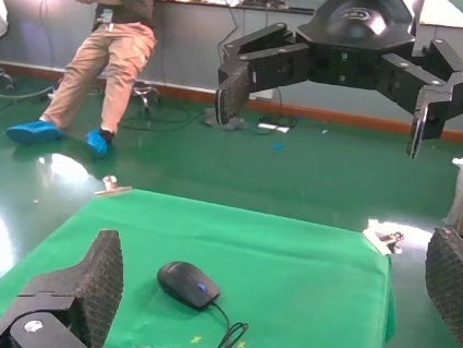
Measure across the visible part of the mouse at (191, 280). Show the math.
Real size ≈ 5.6 cm
Opposite edges: (176, 298), (200, 270)
Size in pixels = √((200 − 176)² + (298 − 270)²) = 37 px
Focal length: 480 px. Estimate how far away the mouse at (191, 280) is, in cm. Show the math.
Distance = focal length × real size ÷ size in pixels = 480 × 5.6 ÷ 37 = 72.6 cm
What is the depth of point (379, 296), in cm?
74.6
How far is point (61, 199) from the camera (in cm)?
238.7
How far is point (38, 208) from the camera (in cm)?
230.5
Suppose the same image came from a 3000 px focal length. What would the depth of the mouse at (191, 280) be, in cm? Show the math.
Distance = focal length × real size ÷ size in pixels = 3000 × 5.6 ÷ 37 = 454.1 cm
